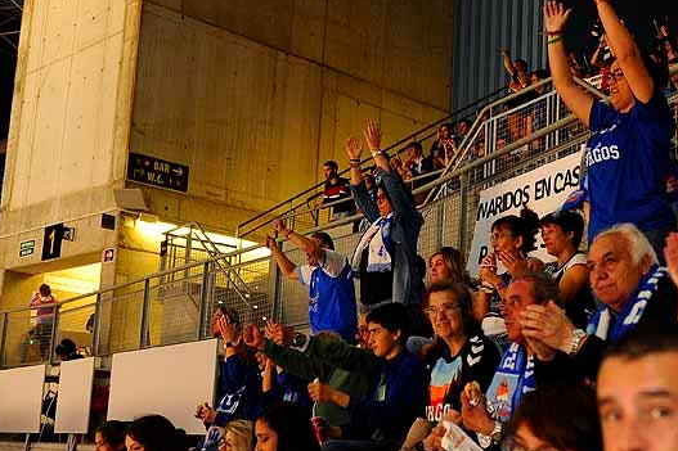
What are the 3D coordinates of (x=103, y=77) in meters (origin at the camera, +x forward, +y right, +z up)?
(14.81, -3.17, 2.00)

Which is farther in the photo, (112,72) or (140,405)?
(112,72)

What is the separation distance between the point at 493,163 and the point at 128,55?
806cm

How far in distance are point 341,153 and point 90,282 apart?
4243mm

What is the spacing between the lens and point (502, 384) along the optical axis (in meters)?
3.69

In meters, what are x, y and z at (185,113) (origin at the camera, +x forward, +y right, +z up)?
(14.66, -2.06, 1.51)

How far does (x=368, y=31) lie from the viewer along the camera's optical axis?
631 inches

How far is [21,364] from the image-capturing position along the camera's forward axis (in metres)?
12.2

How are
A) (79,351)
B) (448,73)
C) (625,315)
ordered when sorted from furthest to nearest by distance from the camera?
(448,73), (79,351), (625,315)

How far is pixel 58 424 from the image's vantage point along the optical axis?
32.2ft

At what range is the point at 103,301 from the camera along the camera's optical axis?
36.8 ft

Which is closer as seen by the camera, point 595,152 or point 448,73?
point 595,152

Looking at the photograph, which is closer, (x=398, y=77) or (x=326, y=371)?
(x=326, y=371)

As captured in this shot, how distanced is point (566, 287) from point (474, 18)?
10263mm

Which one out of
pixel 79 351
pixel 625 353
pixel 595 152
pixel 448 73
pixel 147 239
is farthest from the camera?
pixel 448 73

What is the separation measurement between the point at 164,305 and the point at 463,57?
19.9 ft

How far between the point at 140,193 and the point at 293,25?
3.44 m

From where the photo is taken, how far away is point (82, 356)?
10.9 metres

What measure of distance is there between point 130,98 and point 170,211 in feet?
5.13

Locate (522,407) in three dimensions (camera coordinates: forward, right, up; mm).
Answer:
(2244, 391, -389)

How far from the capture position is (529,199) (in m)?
6.70

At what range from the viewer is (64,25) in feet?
52.3

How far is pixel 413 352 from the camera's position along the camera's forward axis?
5535mm
